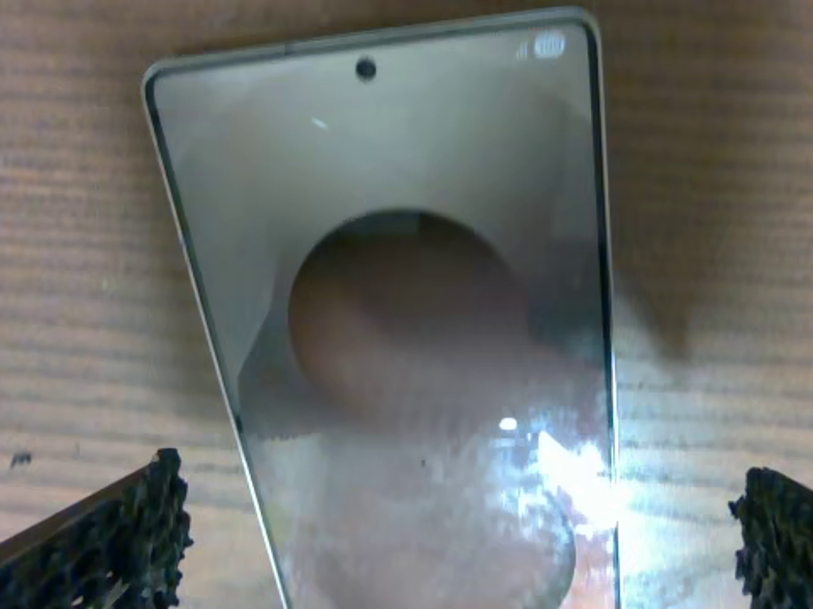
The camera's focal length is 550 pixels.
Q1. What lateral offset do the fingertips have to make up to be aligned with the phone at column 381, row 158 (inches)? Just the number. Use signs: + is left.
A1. 0.6

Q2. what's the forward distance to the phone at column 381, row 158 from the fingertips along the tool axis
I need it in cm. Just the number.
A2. 2.7

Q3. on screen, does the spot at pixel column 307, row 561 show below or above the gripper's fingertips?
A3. below

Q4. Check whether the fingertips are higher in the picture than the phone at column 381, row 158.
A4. no

